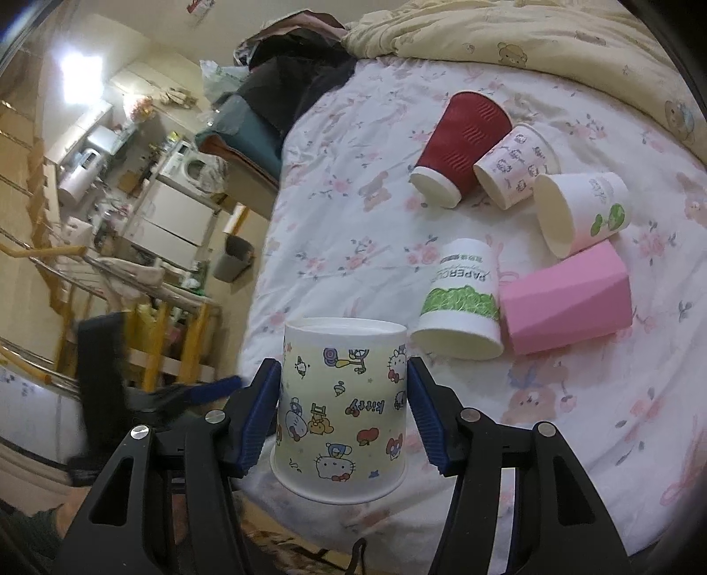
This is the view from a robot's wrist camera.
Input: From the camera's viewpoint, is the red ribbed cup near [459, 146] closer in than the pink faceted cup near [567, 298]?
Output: no
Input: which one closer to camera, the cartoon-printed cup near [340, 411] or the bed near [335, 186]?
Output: the cartoon-printed cup
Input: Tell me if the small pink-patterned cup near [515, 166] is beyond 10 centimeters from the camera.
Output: yes
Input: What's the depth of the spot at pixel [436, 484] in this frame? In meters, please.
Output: 0.168 meters
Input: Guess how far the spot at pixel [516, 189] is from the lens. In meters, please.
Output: 0.193 meters
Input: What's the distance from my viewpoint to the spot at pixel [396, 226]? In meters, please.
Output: 0.313 meters
